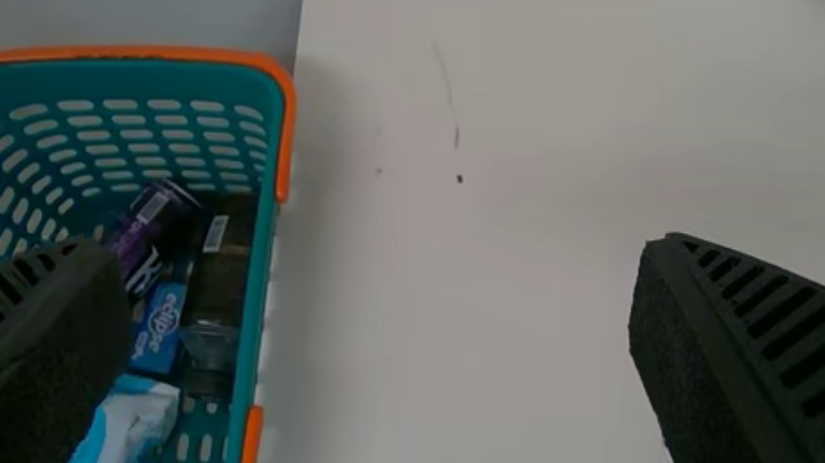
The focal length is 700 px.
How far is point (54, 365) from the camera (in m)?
0.092
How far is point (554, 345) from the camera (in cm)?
45.0
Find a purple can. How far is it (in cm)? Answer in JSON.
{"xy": [164, 214], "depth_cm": 58.5}
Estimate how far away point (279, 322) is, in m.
0.455
